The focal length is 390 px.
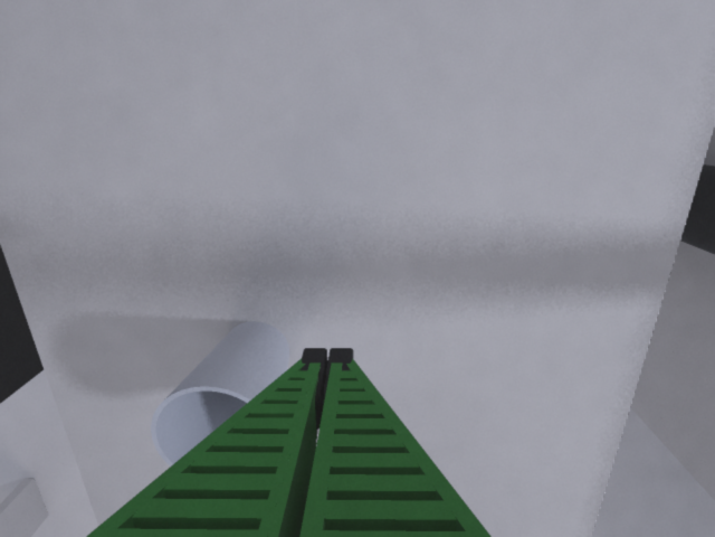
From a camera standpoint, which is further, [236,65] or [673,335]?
[673,335]

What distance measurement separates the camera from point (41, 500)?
5.133 feet

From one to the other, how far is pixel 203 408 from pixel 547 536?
1.199 feet

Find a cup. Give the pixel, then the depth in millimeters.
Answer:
(220, 371), 239 millimeters

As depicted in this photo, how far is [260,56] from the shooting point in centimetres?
24.9

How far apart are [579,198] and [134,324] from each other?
1.161ft

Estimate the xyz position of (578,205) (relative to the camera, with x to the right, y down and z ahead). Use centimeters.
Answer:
(15.6, -4.5, 27.8)

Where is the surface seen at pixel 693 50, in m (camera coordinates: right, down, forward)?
(0.206, -0.134, 0.242)

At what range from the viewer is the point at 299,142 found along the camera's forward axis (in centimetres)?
26.7

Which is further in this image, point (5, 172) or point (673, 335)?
point (673, 335)

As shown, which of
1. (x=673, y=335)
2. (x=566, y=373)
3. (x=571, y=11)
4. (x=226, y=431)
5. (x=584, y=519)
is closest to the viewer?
(x=226, y=431)

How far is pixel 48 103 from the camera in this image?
26.2 centimetres

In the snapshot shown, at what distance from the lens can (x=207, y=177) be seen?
10.92 inches

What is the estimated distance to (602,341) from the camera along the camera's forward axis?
316 mm

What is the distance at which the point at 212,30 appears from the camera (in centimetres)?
24.5

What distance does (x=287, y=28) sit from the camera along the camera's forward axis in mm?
243

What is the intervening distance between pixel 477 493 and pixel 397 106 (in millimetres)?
356
